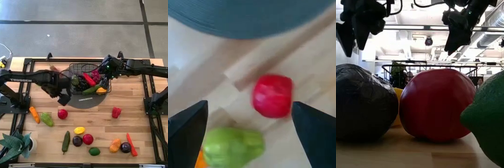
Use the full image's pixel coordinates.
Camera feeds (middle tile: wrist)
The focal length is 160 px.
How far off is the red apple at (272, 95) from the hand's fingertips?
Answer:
Roughly 107 millimetres.
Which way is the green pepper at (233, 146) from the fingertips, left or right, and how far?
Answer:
Left: 18 millimetres.
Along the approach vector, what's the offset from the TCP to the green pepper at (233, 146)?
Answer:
Roughly 94 millimetres.
